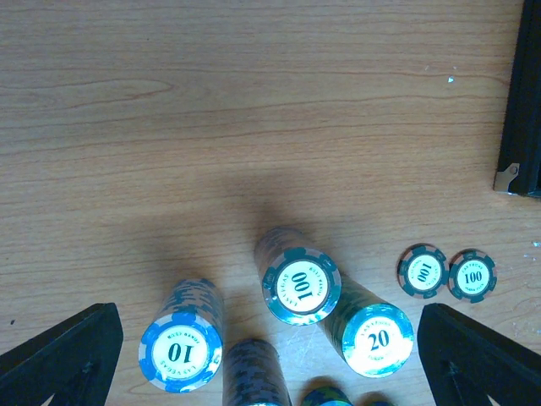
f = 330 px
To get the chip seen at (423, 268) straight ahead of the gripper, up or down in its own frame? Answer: down
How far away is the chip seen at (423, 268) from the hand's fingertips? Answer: roughly 18.6cm
